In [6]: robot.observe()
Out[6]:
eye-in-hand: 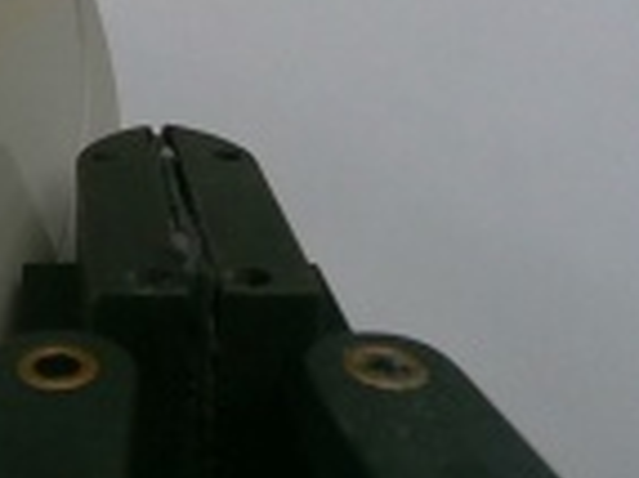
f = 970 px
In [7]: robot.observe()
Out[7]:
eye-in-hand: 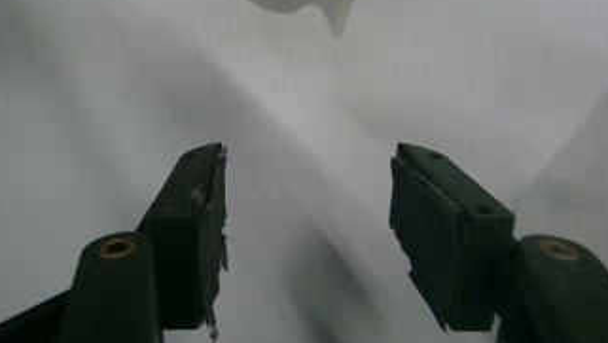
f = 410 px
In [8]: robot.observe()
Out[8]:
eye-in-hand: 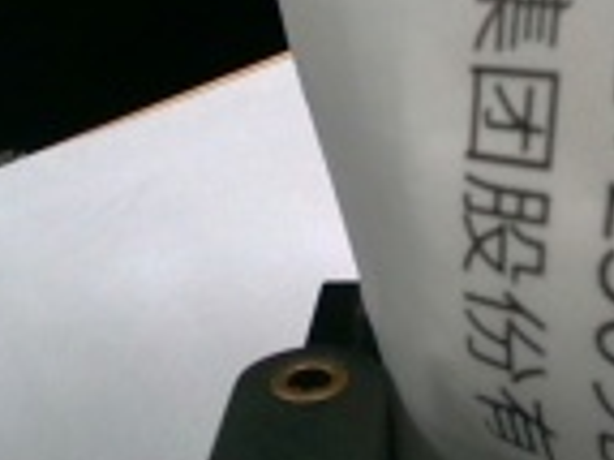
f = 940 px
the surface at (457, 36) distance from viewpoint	0.068 meters
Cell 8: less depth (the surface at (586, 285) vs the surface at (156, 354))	the surface at (586, 285)
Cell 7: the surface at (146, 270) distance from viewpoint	0.061 meters
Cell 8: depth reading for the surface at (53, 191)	0.373 meters
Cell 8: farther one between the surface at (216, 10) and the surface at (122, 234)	the surface at (216, 10)
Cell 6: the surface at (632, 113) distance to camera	0.288 meters
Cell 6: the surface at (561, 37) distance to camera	0.302 meters
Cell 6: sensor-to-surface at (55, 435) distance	0.064 meters
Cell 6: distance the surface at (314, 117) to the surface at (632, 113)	0.086 meters
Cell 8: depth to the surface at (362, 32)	0.074 meters
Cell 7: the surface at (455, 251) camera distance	0.075 meters
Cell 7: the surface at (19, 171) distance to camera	0.152 meters
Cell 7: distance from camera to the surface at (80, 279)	0.059 meters
